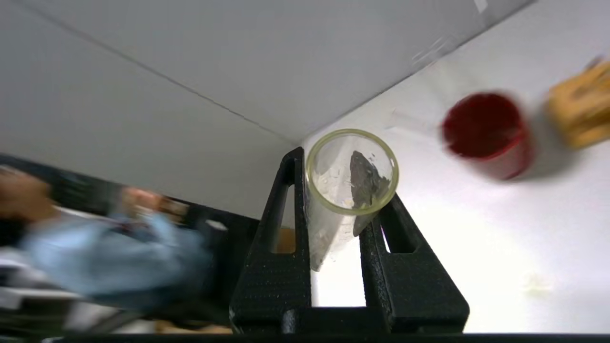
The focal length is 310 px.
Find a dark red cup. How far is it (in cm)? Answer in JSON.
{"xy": [486, 135], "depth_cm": 38.2}
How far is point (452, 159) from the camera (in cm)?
42.6
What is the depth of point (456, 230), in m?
0.393
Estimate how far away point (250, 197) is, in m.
0.932
